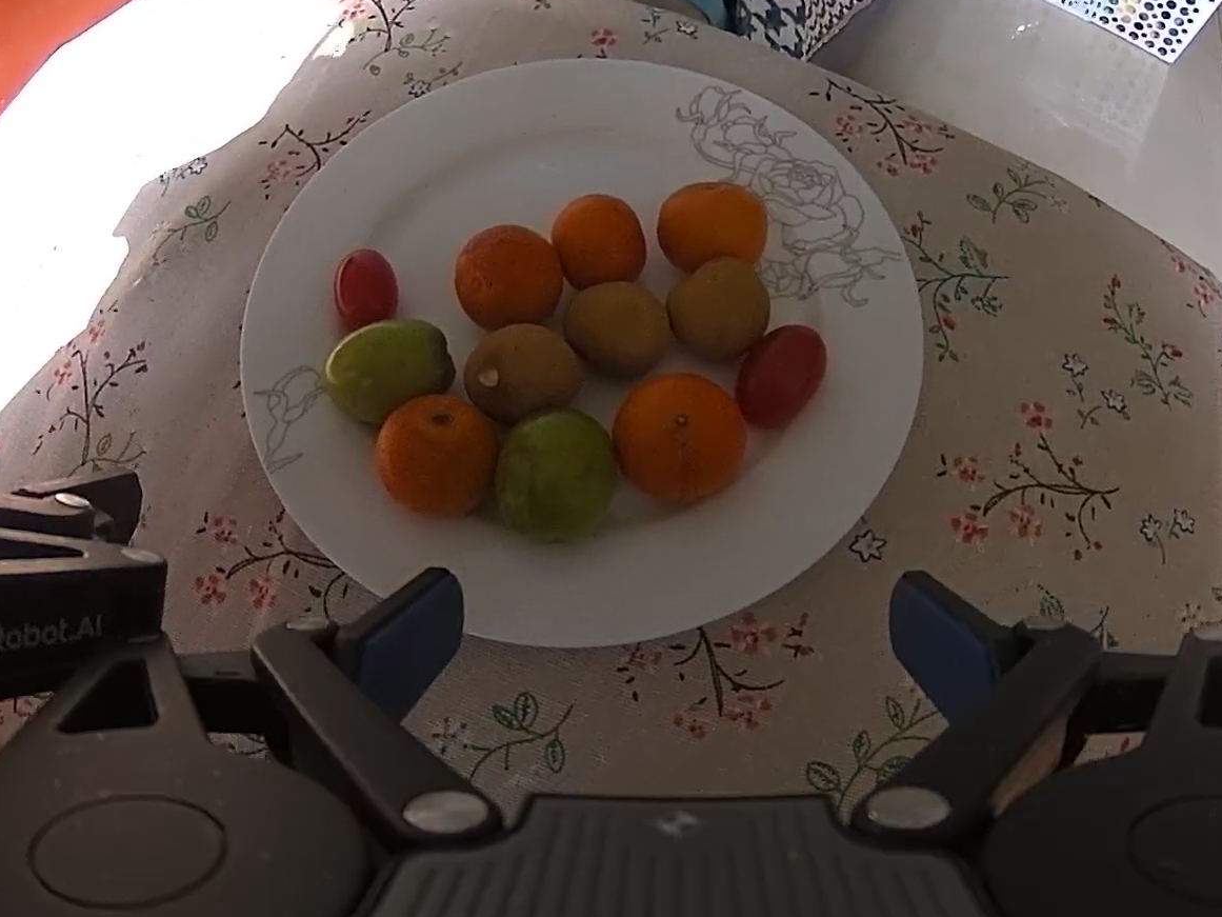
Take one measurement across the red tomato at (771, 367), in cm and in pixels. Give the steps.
True span ≈ 2.1 cm
Opposite edges: (751, 350), (809, 400)
Span in the image = √((809 − 751)² + (400 − 350)²) = 77 px
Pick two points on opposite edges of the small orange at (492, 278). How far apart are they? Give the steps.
True span ≈ 3.0 cm
Opposite edges: (455, 283), (561, 269)
Span in the image = √((561 − 455)² + (283 − 269)²) = 107 px
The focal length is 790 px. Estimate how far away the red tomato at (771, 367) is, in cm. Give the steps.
Distance from the camera = focal length × true span ÷ span in the image = 790 × 2.1 ÷ 77 = 21.5 cm
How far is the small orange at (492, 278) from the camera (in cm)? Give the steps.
Distance from the camera = focal length × true span ÷ span in the image = 790 × 3.0 ÷ 107 = 22.1 cm
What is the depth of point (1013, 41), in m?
0.93
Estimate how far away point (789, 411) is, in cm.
21.1
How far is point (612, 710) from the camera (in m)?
0.19
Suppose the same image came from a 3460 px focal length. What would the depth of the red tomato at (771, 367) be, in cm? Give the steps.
Distance from the camera = focal length × true span ÷ span in the image = 3460 × 2.1 ÷ 77 = 94.4 cm
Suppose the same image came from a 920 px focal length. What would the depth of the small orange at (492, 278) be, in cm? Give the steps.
Distance from the camera = focal length × true span ÷ span in the image = 920 × 3.0 ÷ 107 = 25.8 cm
